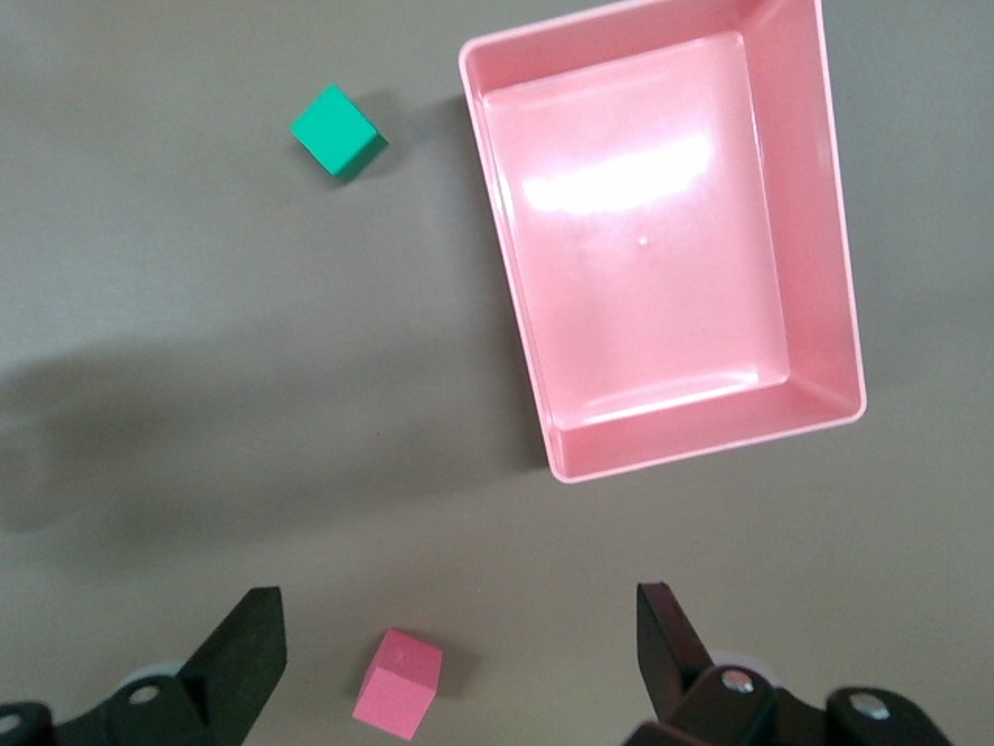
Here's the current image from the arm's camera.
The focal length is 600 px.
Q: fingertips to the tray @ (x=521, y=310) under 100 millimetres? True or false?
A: false
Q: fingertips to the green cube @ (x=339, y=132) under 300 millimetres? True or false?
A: false
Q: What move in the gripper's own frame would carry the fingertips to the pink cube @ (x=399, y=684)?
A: 77 millimetres to the left; 264 millimetres down; 352 millimetres forward
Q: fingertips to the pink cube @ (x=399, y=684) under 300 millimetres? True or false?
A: false
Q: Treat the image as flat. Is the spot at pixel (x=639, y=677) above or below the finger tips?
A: below
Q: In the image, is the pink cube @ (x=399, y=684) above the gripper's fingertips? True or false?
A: false
